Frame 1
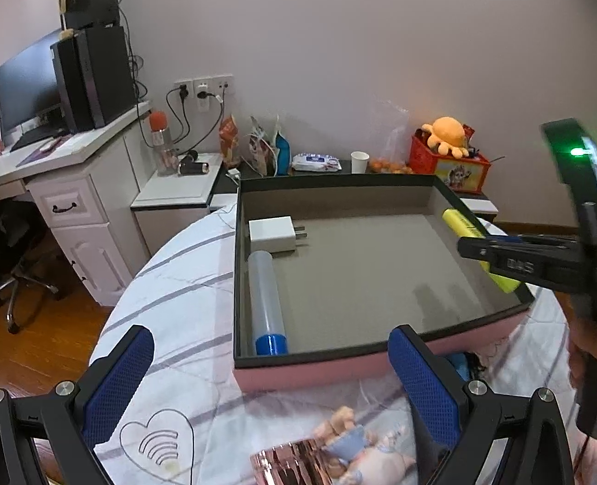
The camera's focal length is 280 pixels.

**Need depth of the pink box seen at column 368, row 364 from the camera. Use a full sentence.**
The pink box seen at column 368, row 364 appears at a camera distance of 195 mm.

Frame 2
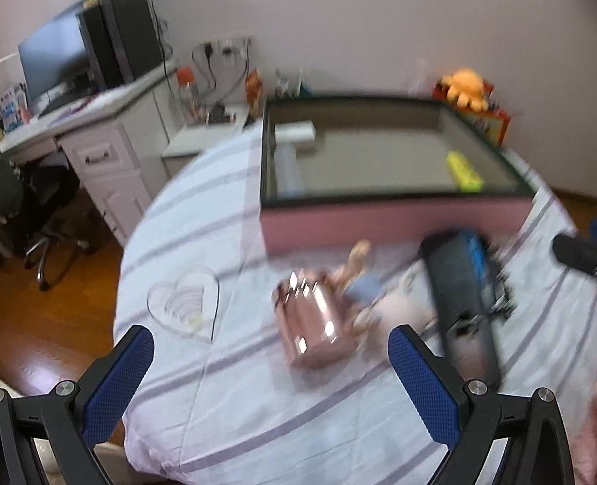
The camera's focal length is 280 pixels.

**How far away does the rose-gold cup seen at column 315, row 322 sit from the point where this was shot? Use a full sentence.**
From where the picture was taken, the rose-gold cup seen at column 315, row 322 is about 162 mm away.

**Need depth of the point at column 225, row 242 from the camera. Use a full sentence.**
The camera is separated from the point at column 225, row 242 by 252 mm.

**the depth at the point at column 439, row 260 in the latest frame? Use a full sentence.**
The point at column 439, row 260 in the latest frame has a depth from the camera of 218 mm.

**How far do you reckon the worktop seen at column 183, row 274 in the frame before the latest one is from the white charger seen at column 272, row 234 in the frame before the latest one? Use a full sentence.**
The distance from the worktop seen at column 183, row 274 in the frame before the latest one to the white charger seen at column 272, row 234 in the frame before the latest one is 107 mm.

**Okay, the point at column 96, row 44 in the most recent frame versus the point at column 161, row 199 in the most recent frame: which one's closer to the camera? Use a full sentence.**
Of the point at column 96, row 44 in the most recent frame and the point at column 161, row 199 in the most recent frame, the camera is closer to the point at column 161, row 199 in the most recent frame.

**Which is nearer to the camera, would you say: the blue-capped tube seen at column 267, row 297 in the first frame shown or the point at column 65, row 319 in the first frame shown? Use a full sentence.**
From the camera's viewpoint, the closer of the blue-capped tube seen at column 267, row 297 in the first frame shown and the point at column 65, row 319 in the first frame shown is the blue-capped tube seen at column 267, row 297 in the first frame shown.

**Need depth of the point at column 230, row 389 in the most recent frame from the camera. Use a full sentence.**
The camera is separated from the point at column 230, row 389 in the most recent frame by 165 mm.

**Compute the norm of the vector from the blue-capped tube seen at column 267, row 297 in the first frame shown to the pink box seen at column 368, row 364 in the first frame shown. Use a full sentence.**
The vector from the blue-capped tube seen at column 267, row 297 in the first frame shown to the pink box seen at column 368, row 364 in the first frame shown has a length of 104 mm.

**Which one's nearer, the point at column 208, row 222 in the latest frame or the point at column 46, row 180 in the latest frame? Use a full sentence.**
Of the point at column 46, row 180 in the latest frame and the point at column 208, row 222 in the latest frame, the one nearer the lens is the point at column 208, row 222 in the latest frame.

